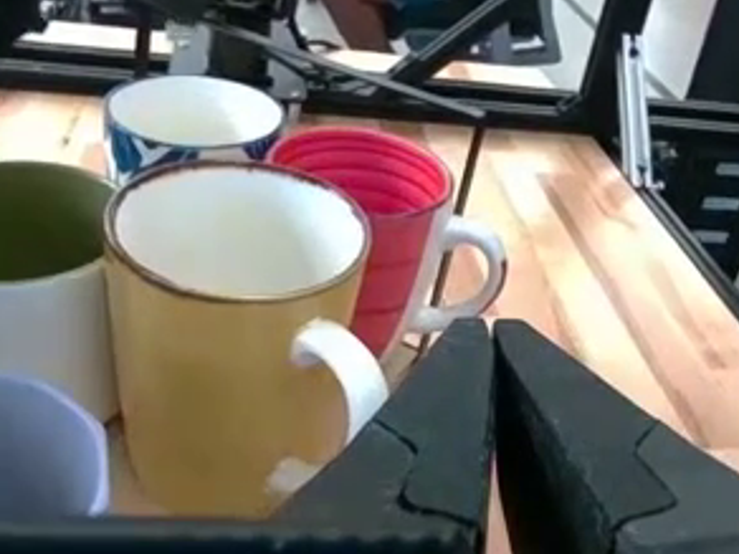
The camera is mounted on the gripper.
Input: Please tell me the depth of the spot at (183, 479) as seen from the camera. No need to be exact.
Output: 324mm
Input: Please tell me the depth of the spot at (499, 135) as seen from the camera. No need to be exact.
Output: 799mm
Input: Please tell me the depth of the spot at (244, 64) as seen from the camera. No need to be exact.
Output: 740mm
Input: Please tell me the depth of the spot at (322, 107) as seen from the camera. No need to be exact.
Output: 768mm
